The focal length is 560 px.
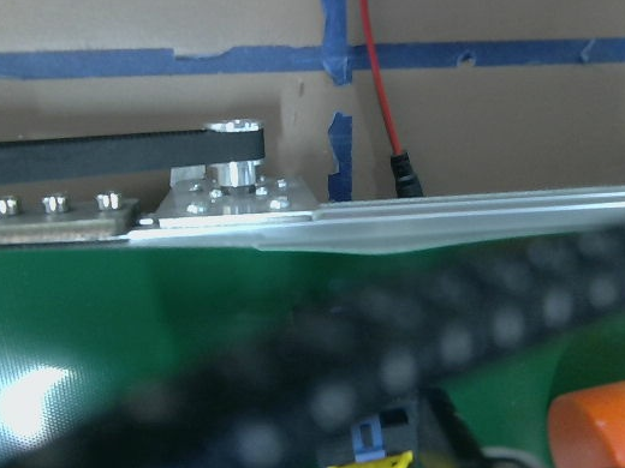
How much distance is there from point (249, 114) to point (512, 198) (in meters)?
0.103

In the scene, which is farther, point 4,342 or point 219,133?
point 219,133

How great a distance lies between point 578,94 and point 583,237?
0.303ft

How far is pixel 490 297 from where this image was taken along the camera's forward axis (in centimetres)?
14.8

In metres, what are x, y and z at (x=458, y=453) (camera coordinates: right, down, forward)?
(0.032, 0.048, 0.123)

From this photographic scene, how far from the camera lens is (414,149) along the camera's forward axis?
23.2cm

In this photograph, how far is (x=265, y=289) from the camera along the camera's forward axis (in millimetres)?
162

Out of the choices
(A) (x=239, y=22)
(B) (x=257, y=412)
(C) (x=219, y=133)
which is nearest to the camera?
(B) (x=257, y=412)

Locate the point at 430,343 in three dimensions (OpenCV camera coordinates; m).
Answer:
(0.029, 0.027, 0.139)

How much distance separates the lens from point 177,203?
17.5 cm

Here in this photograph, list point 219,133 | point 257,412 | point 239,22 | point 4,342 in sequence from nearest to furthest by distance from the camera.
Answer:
point 257,412, point 4,342, point 219,133, point 239,22

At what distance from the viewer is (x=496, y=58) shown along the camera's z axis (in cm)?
22.6

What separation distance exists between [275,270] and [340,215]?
25mm

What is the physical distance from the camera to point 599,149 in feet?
0.798

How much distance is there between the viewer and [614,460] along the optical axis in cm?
15.7

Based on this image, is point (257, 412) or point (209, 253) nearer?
point (257, 412)

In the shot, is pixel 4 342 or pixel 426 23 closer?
pixel 4 342

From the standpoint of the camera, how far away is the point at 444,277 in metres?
0.153

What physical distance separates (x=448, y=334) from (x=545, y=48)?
0.146 meters

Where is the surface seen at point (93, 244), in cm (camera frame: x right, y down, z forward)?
(-6.1, 0.3, 15.3)

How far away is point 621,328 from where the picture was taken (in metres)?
0.178

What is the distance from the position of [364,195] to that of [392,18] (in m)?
0.070

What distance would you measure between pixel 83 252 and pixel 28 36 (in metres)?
0.100
